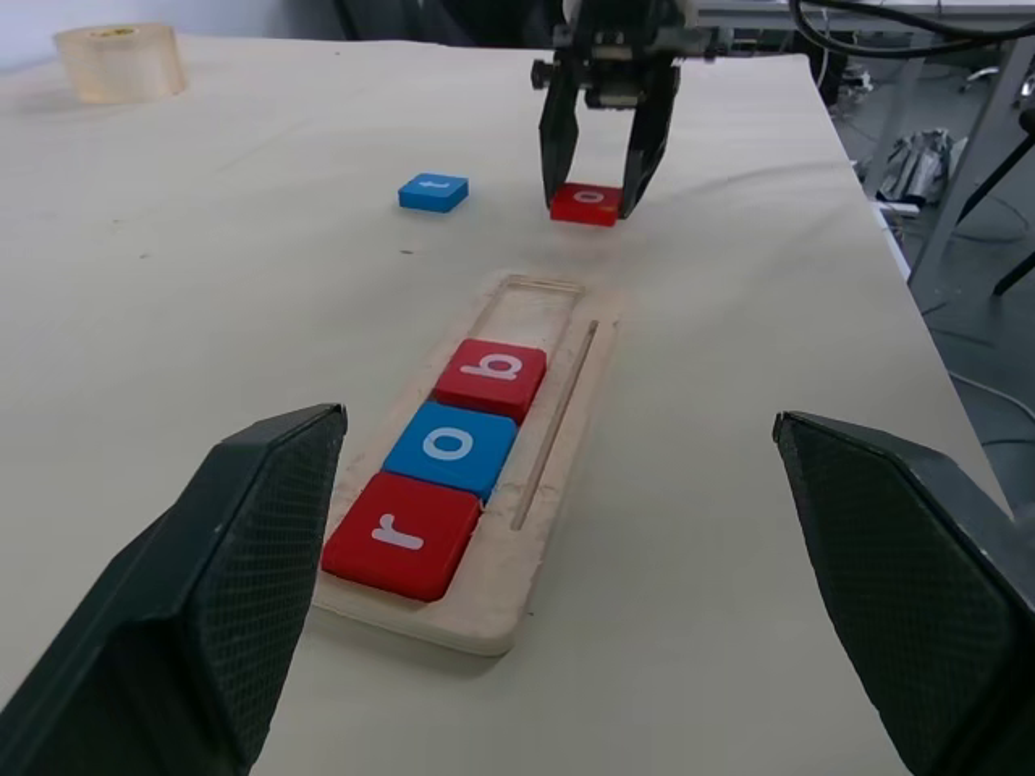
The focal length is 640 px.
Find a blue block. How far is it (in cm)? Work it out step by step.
Position in the image: (455, 448)
Opposite edges: (405, 431), (504, 462)
Span in pixels = sqrt((504 - 405)^2 + (462 - 431)^2) = 104 px
Physical span: about 3.0 cm
Distance from the camera = focal length * physical span / span in pixels = 640 * 3.0 / 104 = 18.5 cm
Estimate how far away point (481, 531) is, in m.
0.156
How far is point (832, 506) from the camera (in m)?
0.086
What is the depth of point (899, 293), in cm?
26.8
